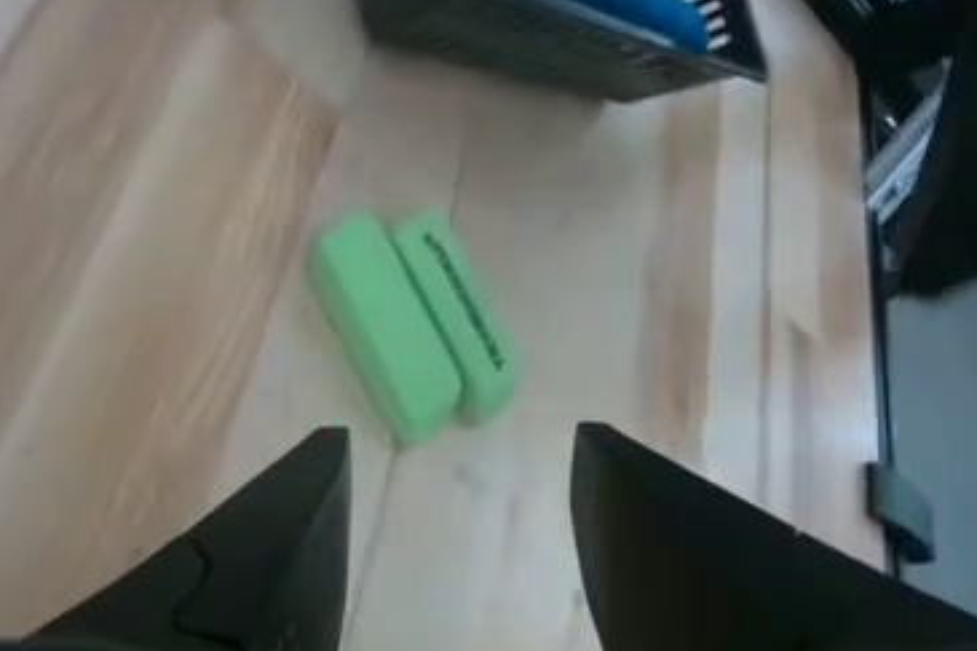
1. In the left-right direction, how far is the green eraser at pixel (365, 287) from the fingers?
1.7 centimeters to the left
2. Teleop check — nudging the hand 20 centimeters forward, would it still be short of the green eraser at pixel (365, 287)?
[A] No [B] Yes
[A] No
